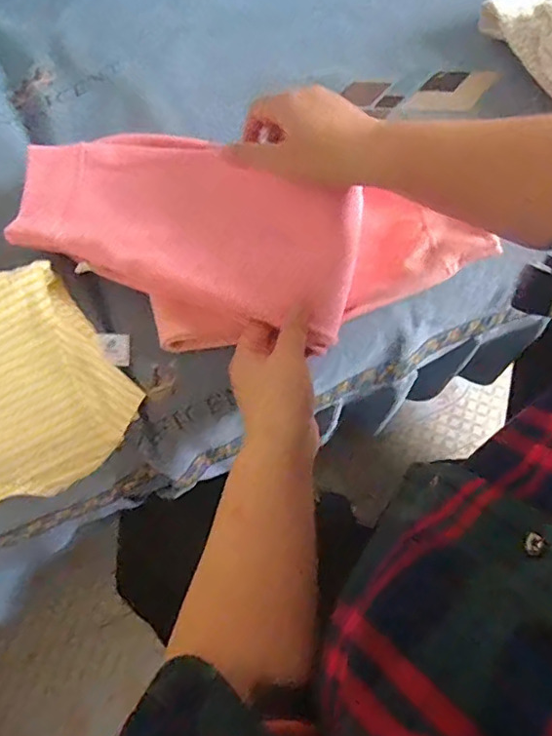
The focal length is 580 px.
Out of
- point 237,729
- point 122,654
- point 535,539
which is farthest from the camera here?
point 122,654

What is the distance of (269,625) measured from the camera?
0.31 m

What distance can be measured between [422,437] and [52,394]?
0.57m

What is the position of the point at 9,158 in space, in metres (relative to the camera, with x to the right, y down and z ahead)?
(-0.251, -0.198, 0.542)

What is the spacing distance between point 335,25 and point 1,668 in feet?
2.79

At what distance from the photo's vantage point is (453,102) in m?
0.54

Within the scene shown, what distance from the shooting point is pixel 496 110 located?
547mm

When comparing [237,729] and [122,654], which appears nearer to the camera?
[237,729]

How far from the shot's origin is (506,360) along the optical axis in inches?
27.95

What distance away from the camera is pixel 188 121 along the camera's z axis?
56.1cm

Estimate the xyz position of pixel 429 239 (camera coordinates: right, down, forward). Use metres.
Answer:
(0.121, -0.102, 0.452)

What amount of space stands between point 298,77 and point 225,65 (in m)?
0.08

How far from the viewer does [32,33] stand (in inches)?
23.61

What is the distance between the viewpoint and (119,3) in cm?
60.6

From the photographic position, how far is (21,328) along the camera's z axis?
444mm

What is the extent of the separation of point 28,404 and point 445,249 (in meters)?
0.34

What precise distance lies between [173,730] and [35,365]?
0.28 m

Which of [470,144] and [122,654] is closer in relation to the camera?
[470,144]

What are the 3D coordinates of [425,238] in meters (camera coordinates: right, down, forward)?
(0.119, -0.103, 0.453)

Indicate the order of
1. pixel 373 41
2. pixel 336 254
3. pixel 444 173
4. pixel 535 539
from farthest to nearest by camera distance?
pixel 373 41 > pixel 336 254 > pixel 444 173 > pixel 535 539

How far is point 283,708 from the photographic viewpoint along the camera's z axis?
301 mm

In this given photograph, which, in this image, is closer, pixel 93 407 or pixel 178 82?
pixel 93 407

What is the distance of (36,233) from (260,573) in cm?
31.2
